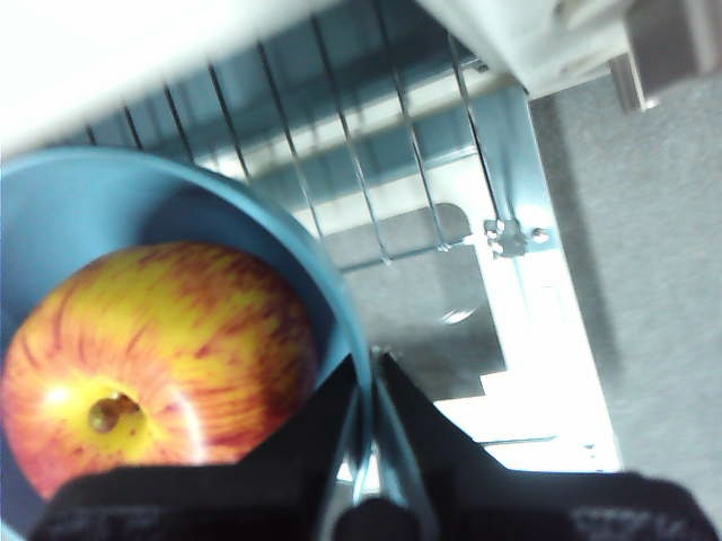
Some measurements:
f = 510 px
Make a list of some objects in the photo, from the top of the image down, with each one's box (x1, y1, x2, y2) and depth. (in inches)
1. white metal wire rack: [59, 0, 619, 470], 8.6 in
2. red yellow apple: [0, 242, 317, 497], 4.4 in

